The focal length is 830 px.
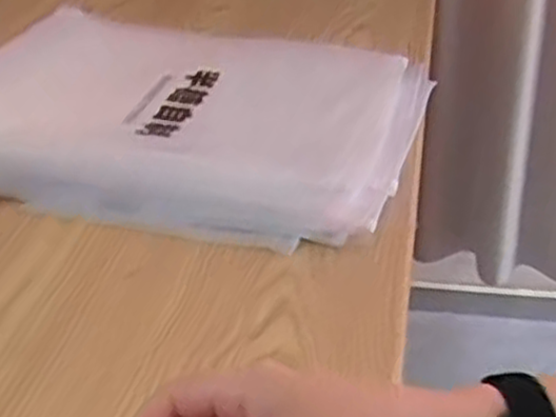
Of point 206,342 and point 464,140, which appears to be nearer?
point 206,342

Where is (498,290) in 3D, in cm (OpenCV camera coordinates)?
(44.4, 16.4, 165.9)

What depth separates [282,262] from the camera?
2.072 ft

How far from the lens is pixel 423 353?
6.080 ft

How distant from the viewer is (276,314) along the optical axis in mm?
584

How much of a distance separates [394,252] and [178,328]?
173 mm

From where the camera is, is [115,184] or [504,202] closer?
[115,184]

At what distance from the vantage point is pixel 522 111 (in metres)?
1.317

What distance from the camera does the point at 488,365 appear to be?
1862 millimetres

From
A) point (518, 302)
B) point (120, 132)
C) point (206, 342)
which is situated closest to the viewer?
point (206, 342)

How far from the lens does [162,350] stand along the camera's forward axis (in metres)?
0.554

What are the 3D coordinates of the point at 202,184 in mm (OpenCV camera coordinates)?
(-61, -19, 678)

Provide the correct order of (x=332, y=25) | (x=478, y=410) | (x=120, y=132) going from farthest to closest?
(x=332, y=25)
(x=120, y=132)
(x=478, y=410)

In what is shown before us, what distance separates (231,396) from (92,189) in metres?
0.375

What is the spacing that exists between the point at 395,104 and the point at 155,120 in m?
0.231

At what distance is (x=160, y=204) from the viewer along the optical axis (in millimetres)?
671

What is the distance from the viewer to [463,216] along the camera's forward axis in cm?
155.6

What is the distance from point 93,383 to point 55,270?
126 mm

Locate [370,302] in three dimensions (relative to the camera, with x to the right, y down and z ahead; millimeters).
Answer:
(65, 66, 583)

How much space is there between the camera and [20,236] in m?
0.657

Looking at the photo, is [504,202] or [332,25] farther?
[504,202]

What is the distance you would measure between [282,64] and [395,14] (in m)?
0.372

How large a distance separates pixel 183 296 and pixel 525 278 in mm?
1159
